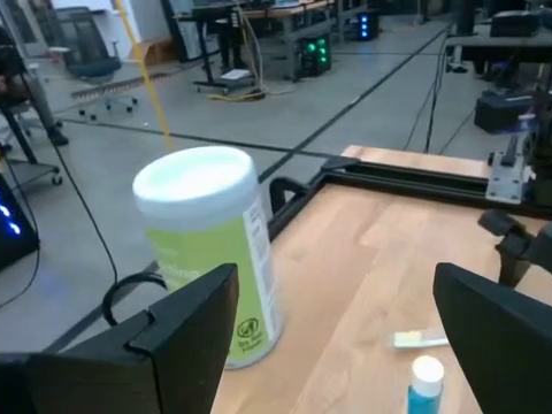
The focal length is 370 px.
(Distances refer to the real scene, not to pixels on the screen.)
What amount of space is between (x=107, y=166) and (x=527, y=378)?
3.379 meters

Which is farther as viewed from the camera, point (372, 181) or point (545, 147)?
point (372, 181)

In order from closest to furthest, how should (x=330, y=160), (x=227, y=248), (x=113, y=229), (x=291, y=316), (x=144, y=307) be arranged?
(x=227, y=248) → (x=291, y=316) → (x=330, y=160) → (x=144, y=307) → (x=113, y=229)

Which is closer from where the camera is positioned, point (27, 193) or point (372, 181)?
point (372, 181)

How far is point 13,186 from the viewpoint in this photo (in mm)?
2742

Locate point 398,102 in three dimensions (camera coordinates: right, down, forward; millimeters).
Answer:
(1195, -1013, 3558)

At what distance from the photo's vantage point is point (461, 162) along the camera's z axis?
0.695 meters

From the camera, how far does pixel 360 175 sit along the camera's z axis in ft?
2.262

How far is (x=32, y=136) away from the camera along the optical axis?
3.755m

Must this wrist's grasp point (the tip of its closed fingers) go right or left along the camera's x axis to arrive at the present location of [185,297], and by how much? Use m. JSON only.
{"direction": "left", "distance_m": 0.037}

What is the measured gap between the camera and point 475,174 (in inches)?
25.85

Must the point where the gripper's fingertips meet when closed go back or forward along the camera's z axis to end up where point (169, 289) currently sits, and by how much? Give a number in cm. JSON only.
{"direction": "forward", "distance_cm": 24.9}

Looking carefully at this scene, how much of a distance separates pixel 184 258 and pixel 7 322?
1882 mm

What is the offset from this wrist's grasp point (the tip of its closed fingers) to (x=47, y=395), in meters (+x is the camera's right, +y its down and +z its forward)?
(-0.041, 0.000, -0.068)

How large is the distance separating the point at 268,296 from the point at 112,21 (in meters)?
6.133

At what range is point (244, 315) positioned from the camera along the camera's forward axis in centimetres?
36.0

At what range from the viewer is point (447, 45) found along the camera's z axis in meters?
1.092

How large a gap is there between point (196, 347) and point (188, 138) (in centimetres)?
348.8

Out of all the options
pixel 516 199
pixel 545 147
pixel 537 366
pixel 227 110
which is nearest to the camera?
pixel 537 366

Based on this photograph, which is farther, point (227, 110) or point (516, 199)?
point (227, 110)

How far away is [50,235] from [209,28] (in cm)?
325.4

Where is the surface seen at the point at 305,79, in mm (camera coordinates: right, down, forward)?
(372, -1585, 4645)

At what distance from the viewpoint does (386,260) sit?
50.6 cm

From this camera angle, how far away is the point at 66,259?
6.890ft

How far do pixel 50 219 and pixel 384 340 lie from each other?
2628mm

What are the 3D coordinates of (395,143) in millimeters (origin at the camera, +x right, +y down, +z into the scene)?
(914, -489, 2804)

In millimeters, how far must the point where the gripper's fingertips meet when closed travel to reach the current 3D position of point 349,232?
473
